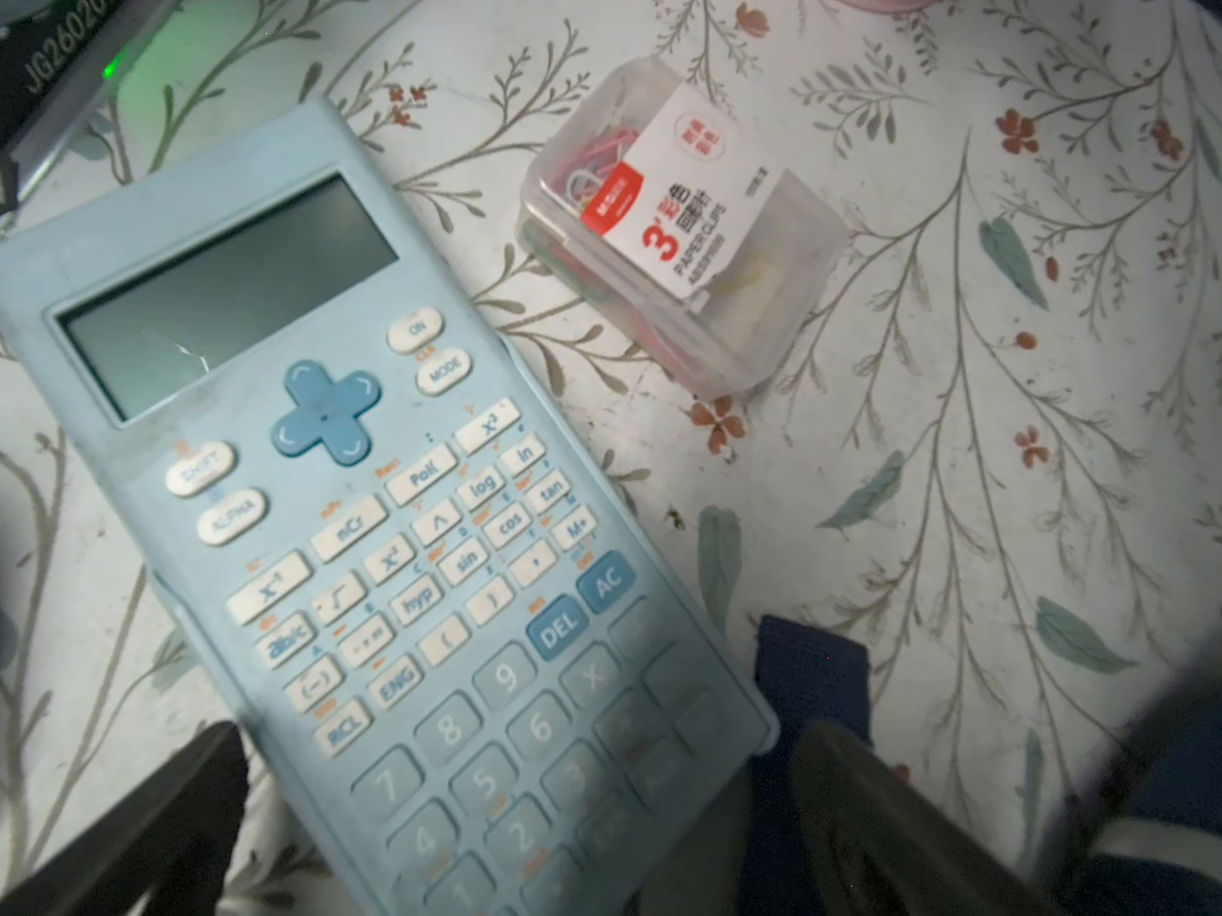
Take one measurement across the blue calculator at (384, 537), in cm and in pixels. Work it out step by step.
True span ≈ 15.9 cm
Opposite edges: (147, 180), (624, 900)
Span in pixels = √((624 − 147)² + (900 − 180)²) = 864 px
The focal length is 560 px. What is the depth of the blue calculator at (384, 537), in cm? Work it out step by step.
Distance from the camera = focal length × true span / span in pixels = 560 × 15.9 / 864 = 10.3 cm
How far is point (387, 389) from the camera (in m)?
0.112
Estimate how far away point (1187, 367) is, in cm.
19.0
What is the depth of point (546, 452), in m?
0.116
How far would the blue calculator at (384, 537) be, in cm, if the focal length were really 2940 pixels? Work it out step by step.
Distance from the camera = focal length × true span / span in pixels = 2940 × 15.9 / 864 = 54.1 cm
